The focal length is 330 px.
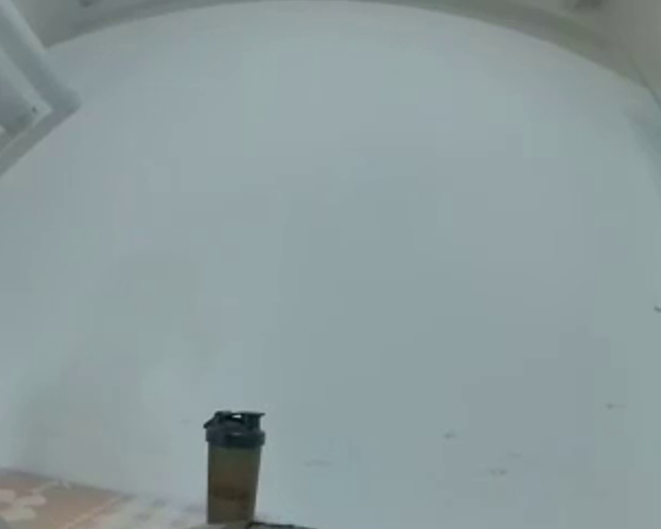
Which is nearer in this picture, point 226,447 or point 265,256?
point 226,447

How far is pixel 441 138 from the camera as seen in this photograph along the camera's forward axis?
0.944m

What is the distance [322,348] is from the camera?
0.682m

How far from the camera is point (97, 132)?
864 mm

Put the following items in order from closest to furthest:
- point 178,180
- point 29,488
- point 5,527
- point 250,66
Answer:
point 5,527
point 29,488
point 178,180
point 250,66

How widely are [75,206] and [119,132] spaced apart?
267 mm

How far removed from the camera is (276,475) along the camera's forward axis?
568 millimetres

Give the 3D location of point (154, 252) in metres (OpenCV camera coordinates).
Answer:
(-0.411, -0.046, 0.725)

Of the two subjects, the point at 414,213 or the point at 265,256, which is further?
the point at 414,213

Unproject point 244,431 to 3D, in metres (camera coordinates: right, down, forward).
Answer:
(-0.117, 0.236, 0.416)

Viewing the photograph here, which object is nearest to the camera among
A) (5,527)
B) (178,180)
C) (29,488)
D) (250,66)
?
(5,527)

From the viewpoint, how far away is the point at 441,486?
60.1 centimetres

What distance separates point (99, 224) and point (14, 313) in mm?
345

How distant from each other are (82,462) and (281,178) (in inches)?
33.08

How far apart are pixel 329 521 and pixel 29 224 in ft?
3.668

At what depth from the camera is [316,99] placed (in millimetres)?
952

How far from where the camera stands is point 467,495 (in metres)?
0.600

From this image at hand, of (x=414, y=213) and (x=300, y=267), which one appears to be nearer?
(x=300, y=267)

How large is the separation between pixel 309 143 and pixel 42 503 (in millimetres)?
1021

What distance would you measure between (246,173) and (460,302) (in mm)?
591

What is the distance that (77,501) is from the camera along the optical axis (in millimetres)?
391

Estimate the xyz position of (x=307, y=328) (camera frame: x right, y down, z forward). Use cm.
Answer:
(-4.6, 13.4, 69.4)

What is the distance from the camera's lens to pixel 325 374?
2.168 feet
